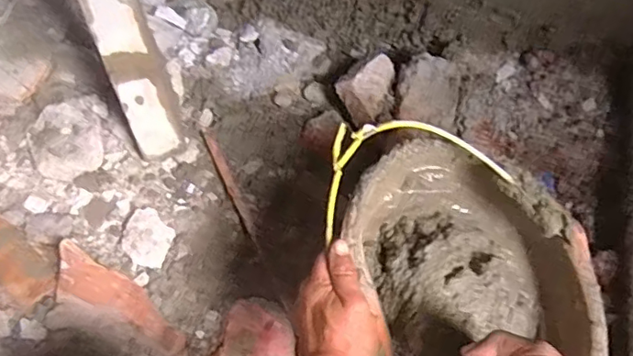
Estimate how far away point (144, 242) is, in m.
0.700
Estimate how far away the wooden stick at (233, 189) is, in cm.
76.0
